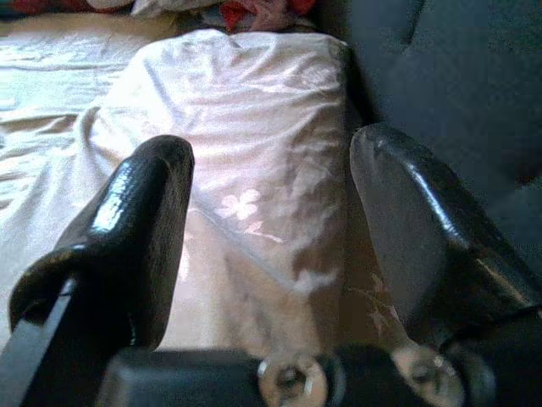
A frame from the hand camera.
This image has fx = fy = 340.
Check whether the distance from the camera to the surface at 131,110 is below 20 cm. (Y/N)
N

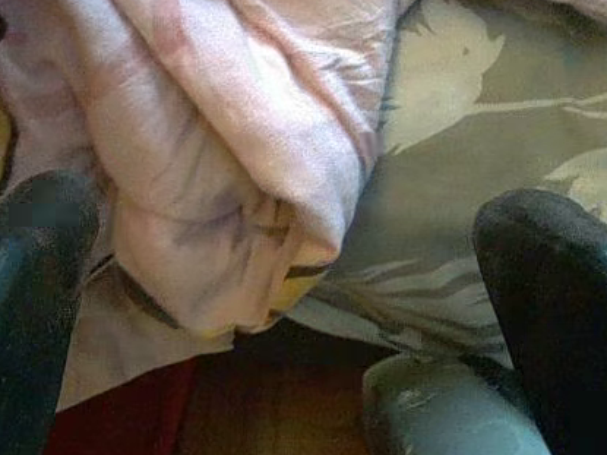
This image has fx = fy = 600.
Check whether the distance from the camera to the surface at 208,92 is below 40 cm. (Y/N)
Y

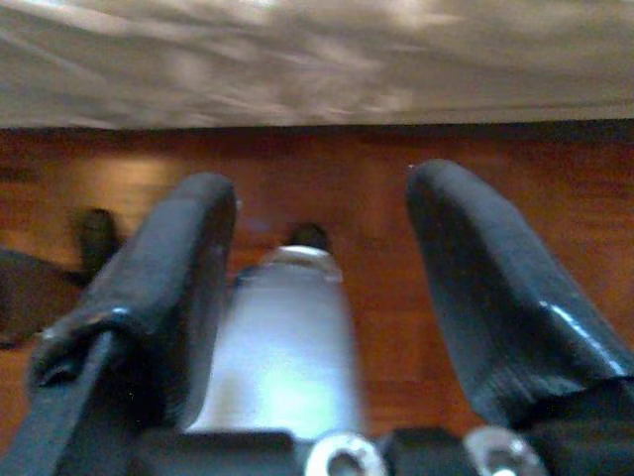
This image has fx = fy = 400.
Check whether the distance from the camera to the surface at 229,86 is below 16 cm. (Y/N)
N

